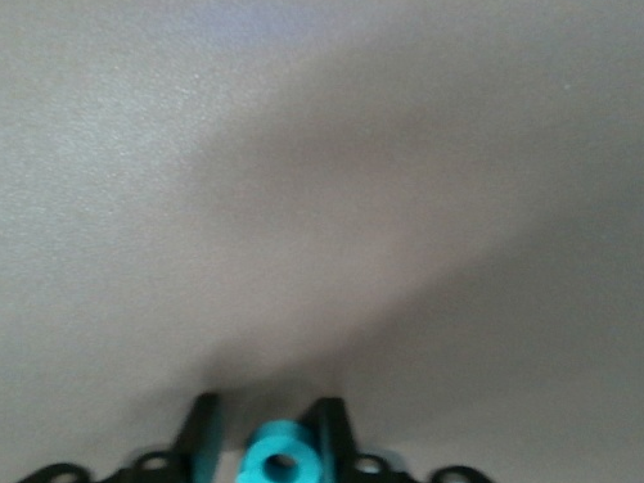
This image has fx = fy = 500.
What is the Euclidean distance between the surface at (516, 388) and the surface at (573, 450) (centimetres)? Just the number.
2.9
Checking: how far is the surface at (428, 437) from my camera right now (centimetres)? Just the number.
15.6
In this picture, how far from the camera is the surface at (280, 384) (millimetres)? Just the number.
153
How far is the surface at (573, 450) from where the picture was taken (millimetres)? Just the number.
157
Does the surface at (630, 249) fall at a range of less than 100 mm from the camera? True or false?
False
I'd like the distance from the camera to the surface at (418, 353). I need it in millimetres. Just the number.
151
